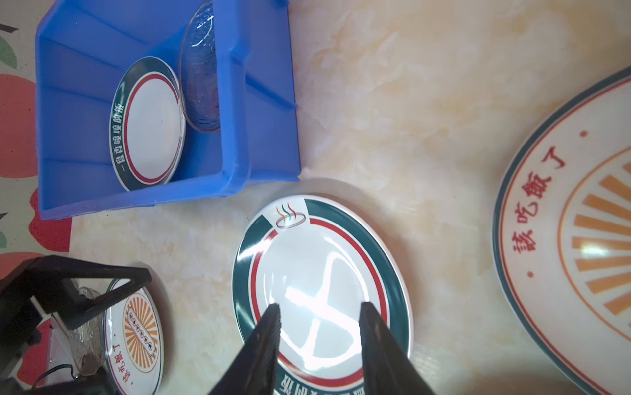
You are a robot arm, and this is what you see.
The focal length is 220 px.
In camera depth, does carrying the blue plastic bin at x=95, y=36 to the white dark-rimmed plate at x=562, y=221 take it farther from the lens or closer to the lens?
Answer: closer
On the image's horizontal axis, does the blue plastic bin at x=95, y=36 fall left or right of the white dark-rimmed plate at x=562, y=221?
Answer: left
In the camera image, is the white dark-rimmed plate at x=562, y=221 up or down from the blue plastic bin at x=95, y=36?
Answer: down
